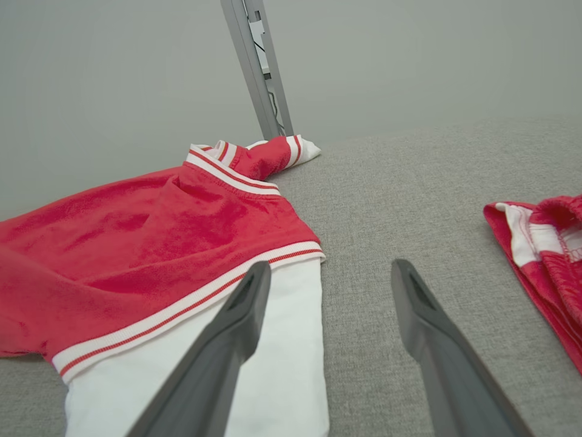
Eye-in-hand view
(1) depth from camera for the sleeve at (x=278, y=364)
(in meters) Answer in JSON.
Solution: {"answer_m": 0.143}
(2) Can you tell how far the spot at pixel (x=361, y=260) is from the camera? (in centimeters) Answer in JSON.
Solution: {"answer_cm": 18.6}
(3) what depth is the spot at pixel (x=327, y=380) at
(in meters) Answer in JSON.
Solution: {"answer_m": 0.133}
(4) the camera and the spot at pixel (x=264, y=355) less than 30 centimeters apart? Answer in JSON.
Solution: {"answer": true}
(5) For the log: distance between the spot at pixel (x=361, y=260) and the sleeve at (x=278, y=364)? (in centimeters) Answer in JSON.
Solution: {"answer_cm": 8.0}
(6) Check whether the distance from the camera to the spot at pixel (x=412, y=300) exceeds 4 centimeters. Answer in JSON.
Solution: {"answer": true}
